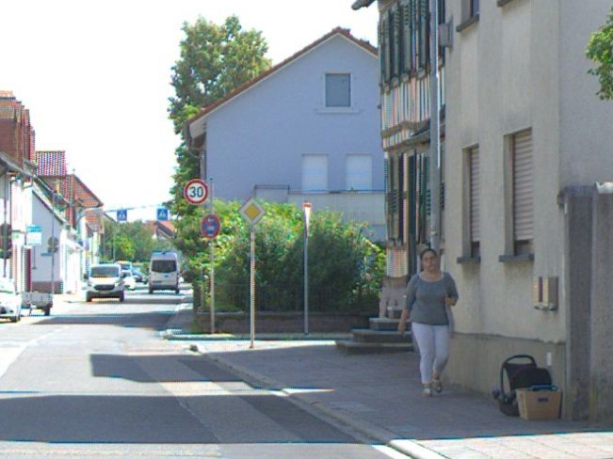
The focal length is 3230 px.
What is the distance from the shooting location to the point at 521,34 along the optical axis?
34498mm

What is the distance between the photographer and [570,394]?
2936 cm

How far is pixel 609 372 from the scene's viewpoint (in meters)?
29.0

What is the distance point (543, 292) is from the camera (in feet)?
108

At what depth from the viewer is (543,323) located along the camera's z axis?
3293cm

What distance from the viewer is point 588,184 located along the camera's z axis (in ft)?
98.4

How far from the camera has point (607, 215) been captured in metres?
29.0

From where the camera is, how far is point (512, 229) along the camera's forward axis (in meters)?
35.2
